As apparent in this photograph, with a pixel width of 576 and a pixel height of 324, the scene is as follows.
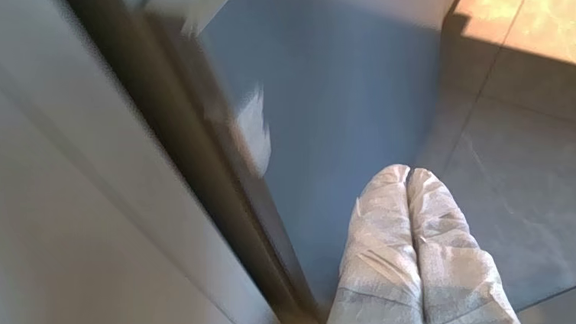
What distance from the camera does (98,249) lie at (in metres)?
0.48

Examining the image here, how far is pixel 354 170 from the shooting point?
79.9 centimetres

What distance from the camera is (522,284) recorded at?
98.5cm

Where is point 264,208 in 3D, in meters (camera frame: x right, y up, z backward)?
(-0.029, -0.056, -0.603)

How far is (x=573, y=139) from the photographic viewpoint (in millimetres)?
1154

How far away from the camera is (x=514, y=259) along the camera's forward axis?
3.341ft

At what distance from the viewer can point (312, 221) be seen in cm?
71.1

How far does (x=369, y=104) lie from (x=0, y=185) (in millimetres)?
516

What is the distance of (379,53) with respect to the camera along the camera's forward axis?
730 mm

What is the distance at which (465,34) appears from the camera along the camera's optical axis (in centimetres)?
142.2

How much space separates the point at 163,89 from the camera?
0.47 m

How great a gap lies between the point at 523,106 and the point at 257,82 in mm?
993

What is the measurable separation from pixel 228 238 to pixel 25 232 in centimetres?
33.5

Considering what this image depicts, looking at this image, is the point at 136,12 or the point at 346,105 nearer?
the point at 136,12

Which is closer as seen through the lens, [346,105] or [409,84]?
[346,105]

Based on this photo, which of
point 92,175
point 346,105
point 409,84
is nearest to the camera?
point 92,175

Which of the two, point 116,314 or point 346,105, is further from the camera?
point 346,105

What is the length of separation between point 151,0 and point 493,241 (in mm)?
894

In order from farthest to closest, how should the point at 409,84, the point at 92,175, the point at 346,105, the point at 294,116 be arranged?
the point at 409,84 > the point at 346,105 > the point at 294,116 > the point at 92,175

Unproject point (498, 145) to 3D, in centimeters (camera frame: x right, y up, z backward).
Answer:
(51.3, 4.3, -118.7)

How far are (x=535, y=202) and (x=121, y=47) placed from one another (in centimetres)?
96.2

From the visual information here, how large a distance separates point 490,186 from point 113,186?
2.976 feet

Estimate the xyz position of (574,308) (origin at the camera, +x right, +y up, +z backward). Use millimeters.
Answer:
(445, -227, -716)
